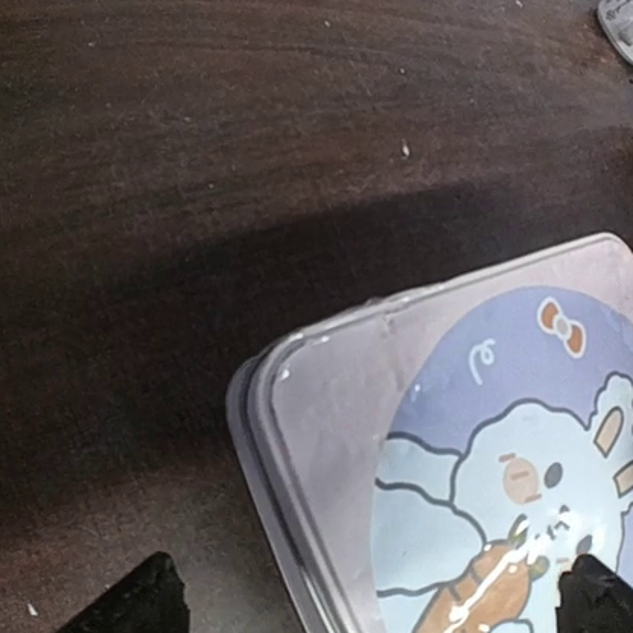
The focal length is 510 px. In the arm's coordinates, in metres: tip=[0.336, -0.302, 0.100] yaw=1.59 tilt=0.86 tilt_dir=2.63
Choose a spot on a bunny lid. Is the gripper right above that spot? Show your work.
Bunny lid: pixel (473, 413)
Spot straight below the gripper: (309, 562)
Gap right in the image ≈ 0.049 m
Gap up in the image ≈ 0.041 m
Image right, in the arm's axes = (cos(yaw), sin(yaw)) = (cos(1.59), sin(1.59)) = (-0.019, 1.000)
Image up, in the arm's axes = (-sin(yaw), cos(yaw)) = (-1.000, -0.019)
Move = gap right × image right + gap up × image up = 0.049 × (-0.019, 1.000) + 0.041 × (-1.000, -0.019) = (-0.042, 0.048) m
New position = tip + move = (0.336, -0.302) + (-0.042, 0.048) = (0.294, -0.254) m
Distance to move = √((-0.042)² + 0.048²) = 0.064 m
Lined up (within 0.02 m)? 0.064 ≥ 0.02, so no
